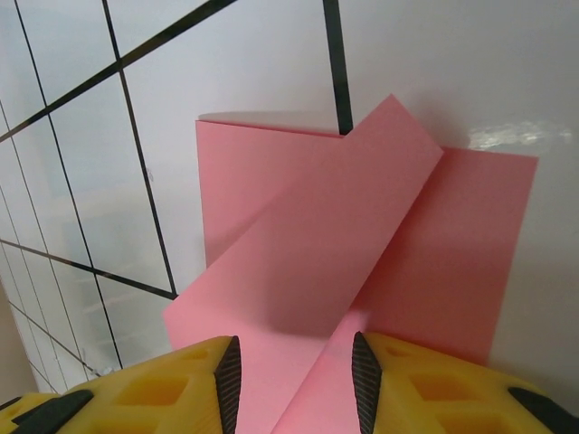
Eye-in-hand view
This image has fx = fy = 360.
From this vantage point, how far off is point (365, 71) in mm?
That's 75 millimetres.
What's the distance to point (90, 49) from the camera position in mm?
It's about 152 millimetres away.
Find the distance between point (326, 145) and the camera. (Unit: mm)
86 millimetres.
Given point (284, 13) and point (248, 380), return the one closer to the camera.
Point (284, 13) is closer.
What's the 3D distance point (210, 378) to point (326, 145) in mm?
Looks like 57 millimetres.
Depth reading at point (101, 127) in mm?
I'd estimate 165 millimetres.
Check whether the distance from the camera to point (210, 378) exceeds 200 millimetres. Write 1 for yes and 0 for no.
0
